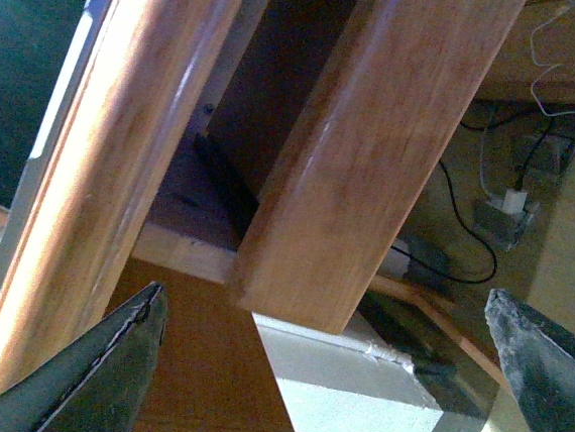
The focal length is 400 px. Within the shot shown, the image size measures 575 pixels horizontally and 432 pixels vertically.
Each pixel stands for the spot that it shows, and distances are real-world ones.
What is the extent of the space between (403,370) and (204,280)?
71.5 centimetres

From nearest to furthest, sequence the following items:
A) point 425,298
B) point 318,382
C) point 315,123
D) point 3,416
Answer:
point 3,416 → point 315,123 → point 318,382 → point 425,298

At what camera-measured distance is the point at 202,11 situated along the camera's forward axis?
10.2 cm

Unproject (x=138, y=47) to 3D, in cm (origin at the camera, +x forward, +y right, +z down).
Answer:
(10.0, -3.7, -4.2)

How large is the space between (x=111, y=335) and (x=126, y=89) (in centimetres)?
6.1

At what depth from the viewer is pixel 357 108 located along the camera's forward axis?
4.79 inches

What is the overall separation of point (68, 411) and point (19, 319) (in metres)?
0.06

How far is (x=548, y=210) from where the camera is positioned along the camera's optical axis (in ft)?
2.50

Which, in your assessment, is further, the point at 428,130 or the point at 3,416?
the point at 428,130

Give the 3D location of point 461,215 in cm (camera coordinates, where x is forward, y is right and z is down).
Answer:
(94.6, 41.1, -0.1)

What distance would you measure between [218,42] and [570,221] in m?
0.81

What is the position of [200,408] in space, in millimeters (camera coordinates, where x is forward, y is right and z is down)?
(219, -48, 105)

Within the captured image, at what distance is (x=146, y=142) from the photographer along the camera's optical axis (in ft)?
0.35

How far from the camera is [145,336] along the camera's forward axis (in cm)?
8.7

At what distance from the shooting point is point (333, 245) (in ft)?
0.45

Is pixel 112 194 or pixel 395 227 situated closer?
pixel 112 194

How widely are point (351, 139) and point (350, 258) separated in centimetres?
4.1

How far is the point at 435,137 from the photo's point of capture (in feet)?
0.43

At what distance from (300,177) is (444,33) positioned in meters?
0.06

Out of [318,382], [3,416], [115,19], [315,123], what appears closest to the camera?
[3,416]

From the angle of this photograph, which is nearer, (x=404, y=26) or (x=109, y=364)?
(x=109, y=364)

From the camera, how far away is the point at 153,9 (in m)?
0.10

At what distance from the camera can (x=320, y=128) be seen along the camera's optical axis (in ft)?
0.40
